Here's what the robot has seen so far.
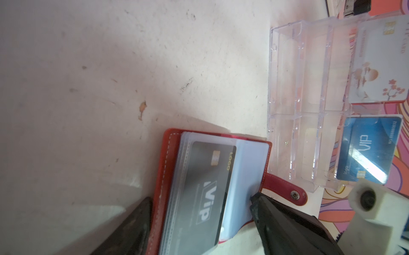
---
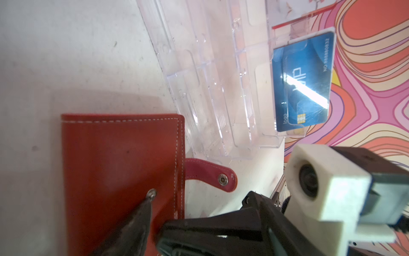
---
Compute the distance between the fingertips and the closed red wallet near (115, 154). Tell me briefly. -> roughly 6.3 centimetres
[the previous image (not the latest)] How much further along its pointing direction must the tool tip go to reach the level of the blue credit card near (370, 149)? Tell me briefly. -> Roughly 9.4 centimetres.
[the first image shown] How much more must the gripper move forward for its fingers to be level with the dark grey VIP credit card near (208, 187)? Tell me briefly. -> 1.7 centimetres more.
